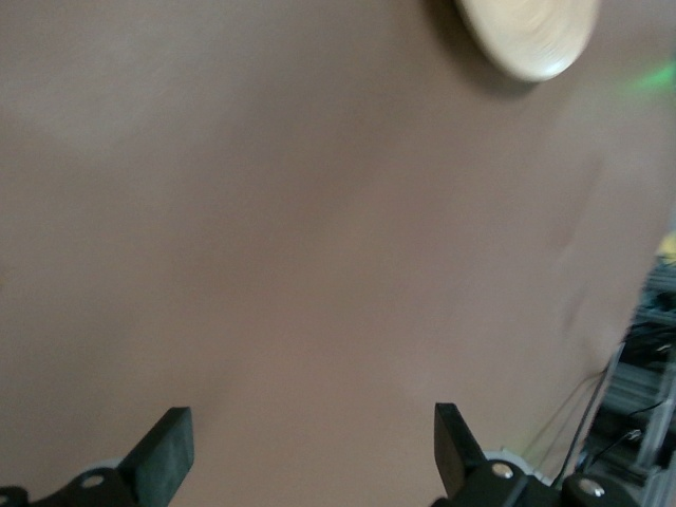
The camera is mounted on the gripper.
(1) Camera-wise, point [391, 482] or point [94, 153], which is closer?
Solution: point [94, 153]
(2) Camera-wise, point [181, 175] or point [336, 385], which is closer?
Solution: point [181, 175]
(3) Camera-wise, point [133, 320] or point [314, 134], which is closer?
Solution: point [133, 320]
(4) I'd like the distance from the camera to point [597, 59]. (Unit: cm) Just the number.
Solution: 64.6
